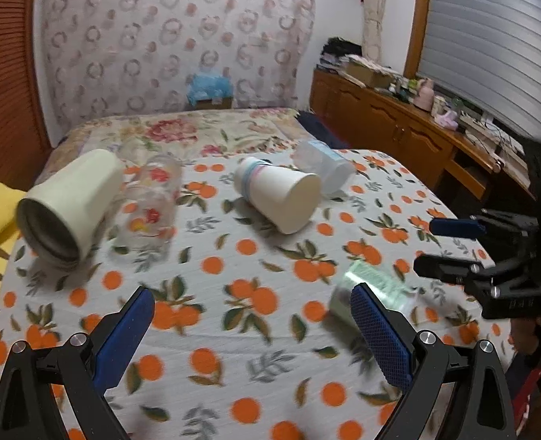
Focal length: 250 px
**distance from camera to the spot at pixel (369, 188)?**
About 37.3 cm.

**how far away is the orange-print cloth at (237, 274) from the camera in this shot**
22.6 cm.

**What's the camera depth reading for the wooden sideboard at (412, 134)?**
I'd estimate 127.1 cm.

**is the floral bed at (181, 130) nearer to camera compared to the blue bag at (209, 86)
(Y/N)**
Y

**How much distance separates the camera from the spot at pixel (254, 331)?**
18.5 cm, roughly.

